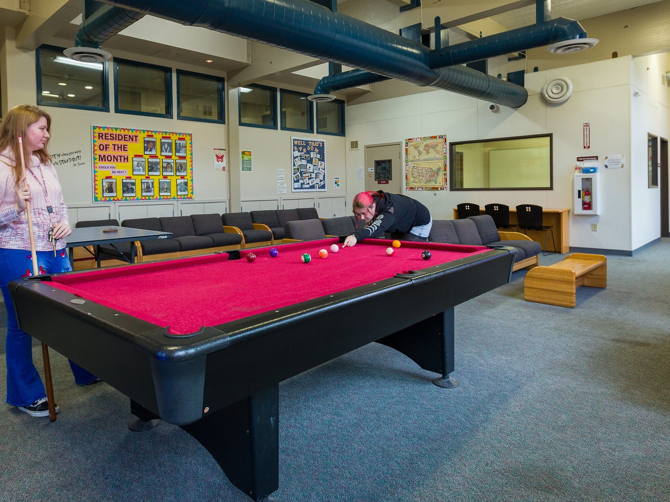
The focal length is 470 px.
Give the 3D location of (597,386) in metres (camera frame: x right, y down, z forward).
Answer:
(1.49, 0.79, 2.99)

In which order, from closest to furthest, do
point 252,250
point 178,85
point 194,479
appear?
point 194,479 < point 252,250 < point 178,85

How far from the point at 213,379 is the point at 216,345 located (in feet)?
0.33

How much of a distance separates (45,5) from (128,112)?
2125mm

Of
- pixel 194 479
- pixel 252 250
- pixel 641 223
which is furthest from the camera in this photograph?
pixel 641 223

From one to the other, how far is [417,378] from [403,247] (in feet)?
2.99

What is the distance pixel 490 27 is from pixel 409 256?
6.07 meters

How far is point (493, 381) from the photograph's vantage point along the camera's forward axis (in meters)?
2.99

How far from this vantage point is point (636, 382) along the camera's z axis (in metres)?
3.06

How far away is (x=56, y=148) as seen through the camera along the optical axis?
6.04 metres

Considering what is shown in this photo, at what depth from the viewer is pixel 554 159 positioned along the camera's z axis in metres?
8.71

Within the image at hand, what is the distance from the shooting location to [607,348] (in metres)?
3.67

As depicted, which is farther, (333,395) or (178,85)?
(178,85)

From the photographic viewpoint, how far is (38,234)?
2.23 metres

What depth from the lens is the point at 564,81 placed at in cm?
836

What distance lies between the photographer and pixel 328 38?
431cm

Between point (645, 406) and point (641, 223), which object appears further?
point (641, 223)

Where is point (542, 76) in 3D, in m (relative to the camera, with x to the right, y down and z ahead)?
(3.50, -3.01, 8.62)

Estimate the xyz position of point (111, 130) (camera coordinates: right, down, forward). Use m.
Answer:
(-3.35, -1.80, 6.60)

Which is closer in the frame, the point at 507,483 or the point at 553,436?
the point at 507,483

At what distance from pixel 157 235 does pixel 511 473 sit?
326 cm

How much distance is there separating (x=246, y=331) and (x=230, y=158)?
737 cm

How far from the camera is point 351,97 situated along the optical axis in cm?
1064
